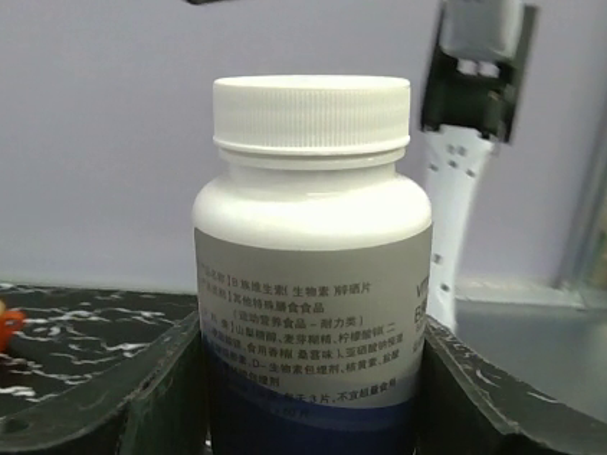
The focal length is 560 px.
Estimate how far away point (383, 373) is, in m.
0.11
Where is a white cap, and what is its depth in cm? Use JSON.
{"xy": [266, 114], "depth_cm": 9.6}
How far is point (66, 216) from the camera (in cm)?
84.1
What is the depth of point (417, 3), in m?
0.65
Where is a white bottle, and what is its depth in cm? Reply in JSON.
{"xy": [314, 235], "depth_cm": 9.7}
